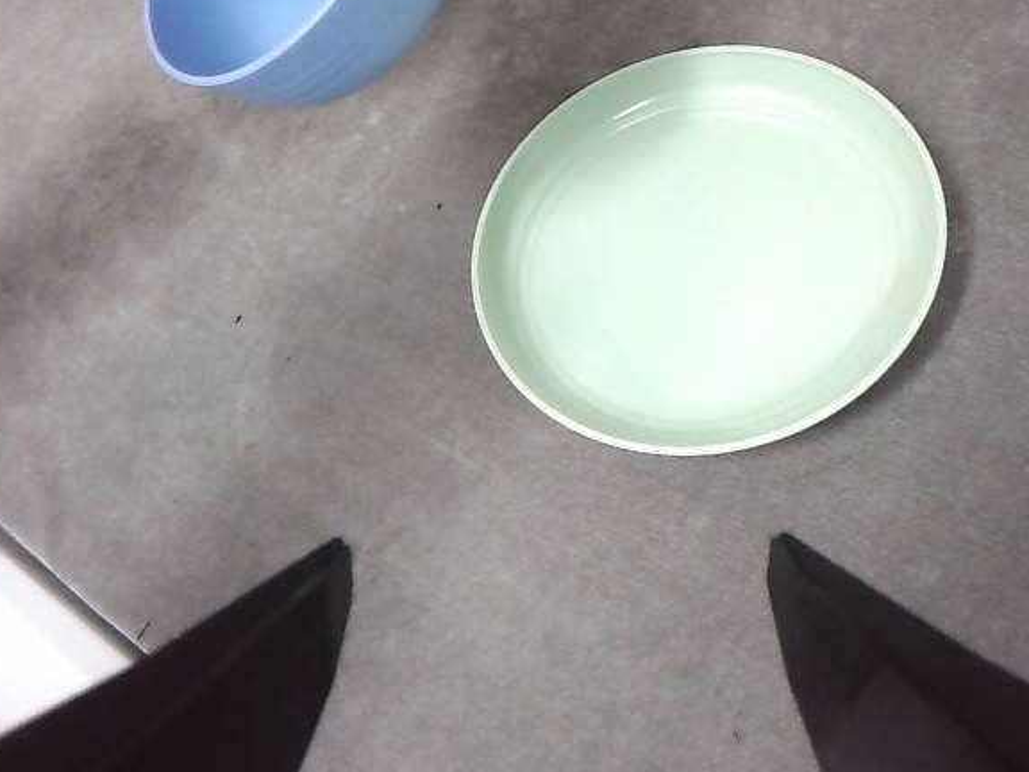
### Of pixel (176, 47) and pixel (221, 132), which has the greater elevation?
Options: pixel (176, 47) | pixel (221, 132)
pixel (176, 47)

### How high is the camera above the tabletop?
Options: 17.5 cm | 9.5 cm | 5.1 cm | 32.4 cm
32.4 cm

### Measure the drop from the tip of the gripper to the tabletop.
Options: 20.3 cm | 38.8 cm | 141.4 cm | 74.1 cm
20.3 cm

